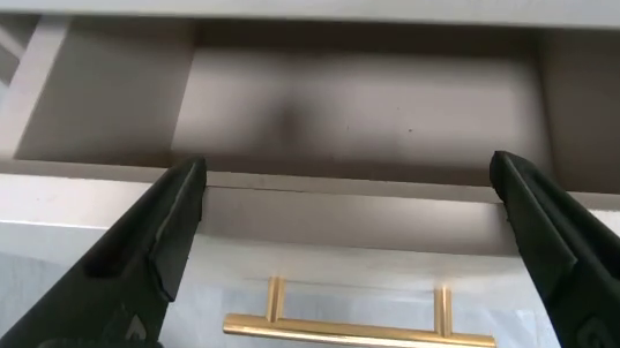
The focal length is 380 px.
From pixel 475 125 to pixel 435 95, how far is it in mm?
40

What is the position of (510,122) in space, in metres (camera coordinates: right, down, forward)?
(0.159, -0.041, 0.293)

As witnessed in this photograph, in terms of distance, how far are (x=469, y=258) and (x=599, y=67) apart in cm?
20.5

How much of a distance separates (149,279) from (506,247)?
103 millimetres

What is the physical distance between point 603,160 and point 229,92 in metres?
0.272

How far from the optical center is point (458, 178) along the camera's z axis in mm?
276

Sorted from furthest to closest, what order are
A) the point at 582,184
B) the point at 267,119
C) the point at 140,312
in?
the point at 267,119 > the point at 582,184 > the point at 140,312

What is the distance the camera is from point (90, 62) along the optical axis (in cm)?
19.7

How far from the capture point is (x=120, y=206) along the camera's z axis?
0.130m

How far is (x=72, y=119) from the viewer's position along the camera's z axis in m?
0.187

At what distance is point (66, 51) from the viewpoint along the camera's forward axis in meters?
0.179

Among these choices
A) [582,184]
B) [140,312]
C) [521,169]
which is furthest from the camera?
[582,184]

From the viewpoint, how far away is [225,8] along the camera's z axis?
0.141m

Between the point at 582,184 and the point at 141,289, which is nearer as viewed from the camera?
the point at 141,289

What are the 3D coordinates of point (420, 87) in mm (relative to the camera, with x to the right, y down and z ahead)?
(92, -72, 311)

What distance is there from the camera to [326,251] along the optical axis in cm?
12.9

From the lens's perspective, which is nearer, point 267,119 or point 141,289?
point 141,289

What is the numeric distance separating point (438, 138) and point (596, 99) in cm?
10.5

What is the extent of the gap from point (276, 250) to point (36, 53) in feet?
0.468

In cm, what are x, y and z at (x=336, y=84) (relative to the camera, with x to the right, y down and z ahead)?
(2.2, -7.5, 31.7)

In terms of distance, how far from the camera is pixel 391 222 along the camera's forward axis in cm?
12.2

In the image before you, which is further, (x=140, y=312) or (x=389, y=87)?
(x=389, y=87)

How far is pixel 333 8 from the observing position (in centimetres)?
13.6
